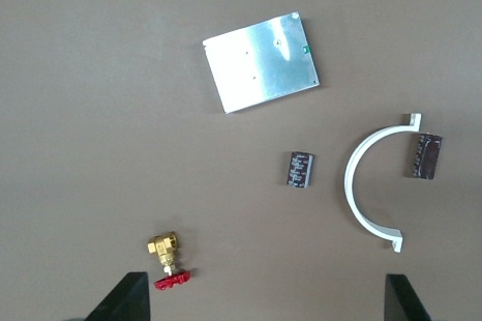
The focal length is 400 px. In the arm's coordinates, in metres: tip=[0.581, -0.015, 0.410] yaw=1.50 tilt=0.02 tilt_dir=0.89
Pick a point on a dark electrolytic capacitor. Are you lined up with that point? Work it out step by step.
Dark electrolytic capacitor: at (301, 170)
Spot straight below the gripper: (281, 159)
Offset right in the picture ≈ 0.028 m
Offset up in the picture ≈ -0.012 m
Picture right, in the arm's axes = (cos(yaw), sin(yaw)) = (cos(1.50), sin(1.50)) = (0.071, 0.997)
Picture up, in the arm's axes = (-sin(yaw), cos(yaw)) = (-0.997, 0.071)
Move = offset right × picture right + offset up × picture up = 0.028 × (0.071, 0.997) + (-0.012) × (-0.997, 0.071) = (0.014, 0.027) m
Target = tip + move = (0.581, -0.015) + (0.014, 0.027) = (0.595, 0.012) m
Length of the move = √(0.014² + 0.027²) = 0.030 m
Lined up (within 0.02 m)? 0.030 ≥ 0.02, so no
